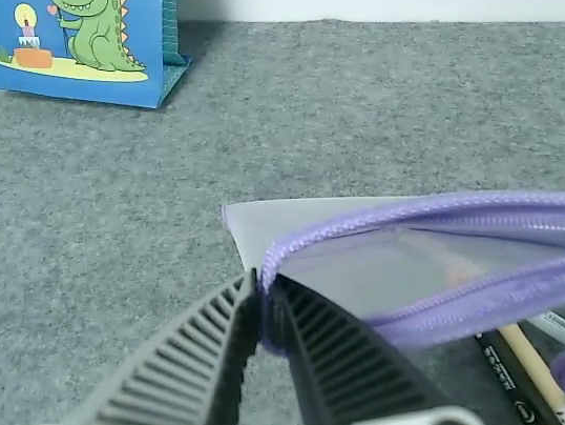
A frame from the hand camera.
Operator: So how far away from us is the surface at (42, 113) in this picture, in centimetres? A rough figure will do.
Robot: 46 cm.
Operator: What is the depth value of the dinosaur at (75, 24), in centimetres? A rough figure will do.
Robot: 43 cm.
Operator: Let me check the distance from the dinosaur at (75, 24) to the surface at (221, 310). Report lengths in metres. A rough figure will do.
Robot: 0.41 m.
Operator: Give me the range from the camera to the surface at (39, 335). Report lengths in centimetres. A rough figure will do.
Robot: 31 cm.
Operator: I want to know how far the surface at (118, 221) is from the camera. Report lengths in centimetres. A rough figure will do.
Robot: 36 cm.
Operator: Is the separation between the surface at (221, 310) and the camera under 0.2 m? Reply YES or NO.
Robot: YES.
